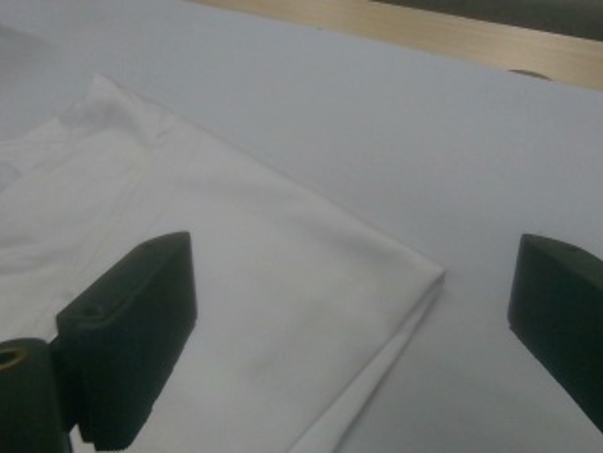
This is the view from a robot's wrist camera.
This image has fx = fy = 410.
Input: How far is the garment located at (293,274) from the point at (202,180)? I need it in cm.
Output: 8.3 centimeters
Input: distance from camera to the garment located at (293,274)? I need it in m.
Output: 0.188 meters
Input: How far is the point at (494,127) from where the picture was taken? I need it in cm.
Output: 23.4 centimeters
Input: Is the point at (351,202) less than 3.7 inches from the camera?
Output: no
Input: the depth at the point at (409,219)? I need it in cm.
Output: 20.0 centimeters
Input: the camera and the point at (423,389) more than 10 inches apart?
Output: no
